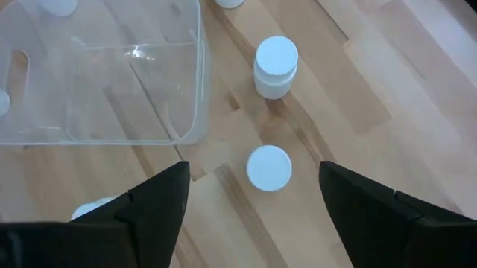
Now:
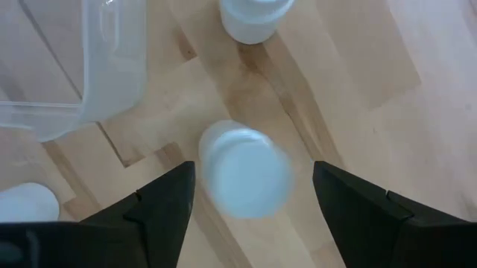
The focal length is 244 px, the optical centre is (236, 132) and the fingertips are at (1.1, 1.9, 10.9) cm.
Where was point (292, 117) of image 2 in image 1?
[304, 142]
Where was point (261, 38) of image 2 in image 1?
[280, 95]
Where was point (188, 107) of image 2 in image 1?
[235, 139]
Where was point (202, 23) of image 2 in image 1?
[243, 88]
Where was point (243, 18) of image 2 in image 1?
[268, 82]
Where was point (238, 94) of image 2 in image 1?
[267, 130]
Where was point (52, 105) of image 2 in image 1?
[152, 141]
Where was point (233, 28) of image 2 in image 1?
[262, 90]
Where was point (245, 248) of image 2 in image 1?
[279, 245]
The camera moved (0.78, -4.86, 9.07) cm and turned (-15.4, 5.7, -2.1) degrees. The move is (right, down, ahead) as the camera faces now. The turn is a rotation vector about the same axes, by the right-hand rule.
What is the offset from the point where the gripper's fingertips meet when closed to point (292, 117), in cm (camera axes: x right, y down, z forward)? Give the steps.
Same point in image 1: (304, 142)
Lens distortion: small
With the camera's turn undone = (304, 142) rotated by (15.4, -5.7, 2.1) degrees = (280, 78)
Shift in y = 78 - 117 = -39 px
Pixels from centre = 78 - 132 = -54 px
Depth = (focal length · move down - pixels from centre · move ahead) / shift = (244 · (-4.86) - (-54) · 9.07) / (-39) = (-1185.84 - (-489.78)) / (-39) = -696.06 / (-39) = 17.8 cm
Right of the camera = (x - centre x) · depth / focal length = (292 - 236) · 17.8 / 244 = 4.1 cm
Down from the camera = (y - centre y) · depth / focal length = (117 - 132) · 17.8 / 244 = -1.1 cm
Offset = (right, down, depth) - fingertips = (4.1, -1.1, 17.8) - (1.1, 1.9, 10.9) = (3.0, -3.0, 6.9) cm
Would closing now pinch that exact spot? no
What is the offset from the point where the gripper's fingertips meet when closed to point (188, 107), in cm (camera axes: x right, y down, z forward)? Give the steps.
Same point in image 1: (235, 139)
Lens distortion: small
With the camera's turn undone = (235, 139) rotated by (15.4, -5.7, 2.1) degrees = (211, 72)
Shift in y = 72 - 107 = -35 px
Pixels from centre = 72 - 132 = -60 px
Depth = (focal length · move down - pixels from centre · move ahead) / shift = (244 · (-4.86) - (-60) · 9.07) / (-35) = (-1185.84 - (-544.2)) / (-35) = -641.64 / (-35) = 18.3 cm
Right of the camera = (x - centre x) · depth / focal length = (188 - 236) · 18.3 / 244 = -3.6 cm
Down from the camera = (y - centre y) · depth / focal length = (107 - 132) · 18.3 / 244 = -1.9 cm
Offset = (right, down, depth) - fingertips = (-3.6, -1.9, 18.3) - (1.1, 1.9, 10.9) = (-4.7, -3.8, 7.4) cm
Would closing now pinch that exact spot? no
